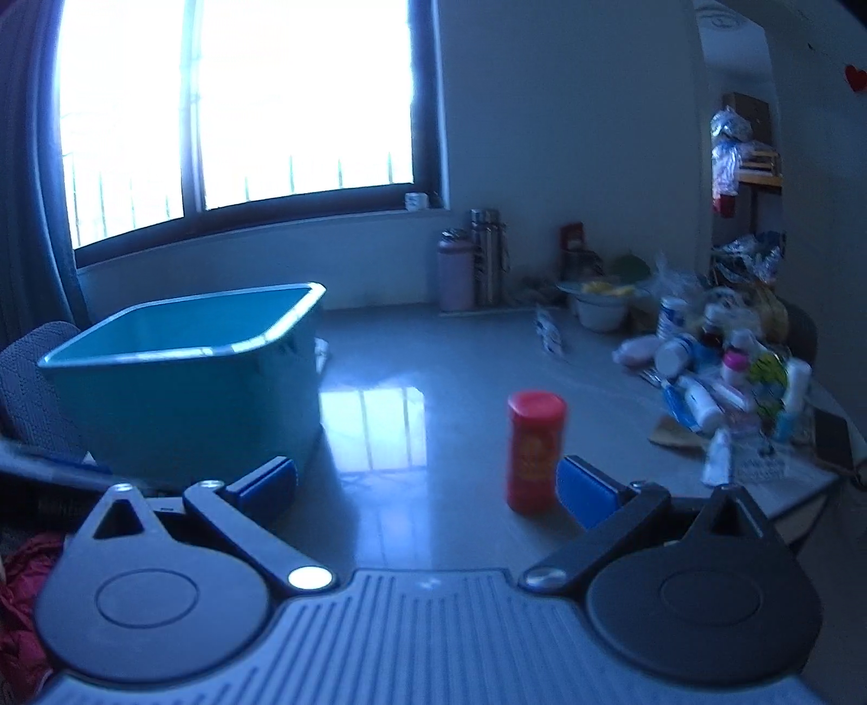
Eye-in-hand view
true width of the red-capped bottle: 4.2 cm
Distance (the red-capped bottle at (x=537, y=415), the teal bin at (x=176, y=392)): 29.2 cm
